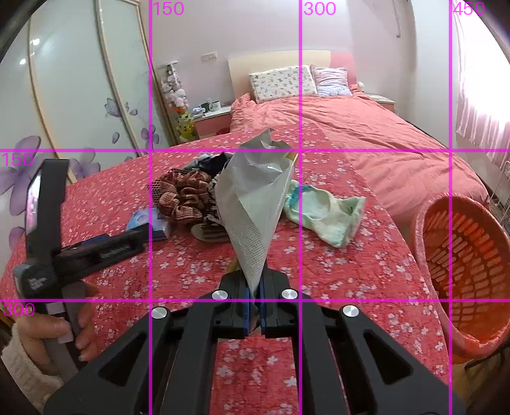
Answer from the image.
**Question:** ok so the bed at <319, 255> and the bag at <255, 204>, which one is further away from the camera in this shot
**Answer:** the bed

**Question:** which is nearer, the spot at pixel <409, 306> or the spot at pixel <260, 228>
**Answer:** the spot at pixel <260, 228>

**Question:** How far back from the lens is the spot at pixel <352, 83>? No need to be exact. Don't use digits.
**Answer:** one thousand seven hundred sixty-seven millimetres

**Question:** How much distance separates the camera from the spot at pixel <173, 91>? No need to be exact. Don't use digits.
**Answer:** one thousand seven hundred thirty millimetres

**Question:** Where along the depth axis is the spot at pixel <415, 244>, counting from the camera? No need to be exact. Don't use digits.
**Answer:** one hundred seventy-five millimetres

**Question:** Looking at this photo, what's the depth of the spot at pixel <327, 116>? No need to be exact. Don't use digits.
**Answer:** one thousand two hundred fifty-five millimetres

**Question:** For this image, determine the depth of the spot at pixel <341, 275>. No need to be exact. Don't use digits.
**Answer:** one hundred sixty-five millimetres

